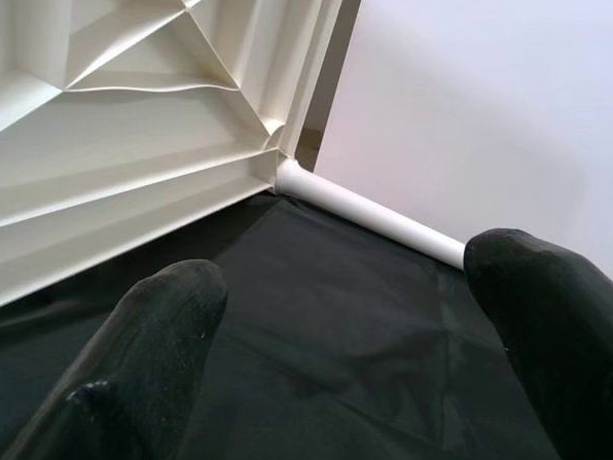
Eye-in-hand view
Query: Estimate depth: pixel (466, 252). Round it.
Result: Around 0.10m.
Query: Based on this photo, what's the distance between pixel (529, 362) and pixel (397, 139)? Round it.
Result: 0.50m or so.
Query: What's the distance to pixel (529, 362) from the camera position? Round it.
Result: Estimated at 0.08m.
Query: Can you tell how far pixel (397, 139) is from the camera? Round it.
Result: 0.55m, roughly.
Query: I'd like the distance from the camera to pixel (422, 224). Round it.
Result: Somewhere near 0.54m.
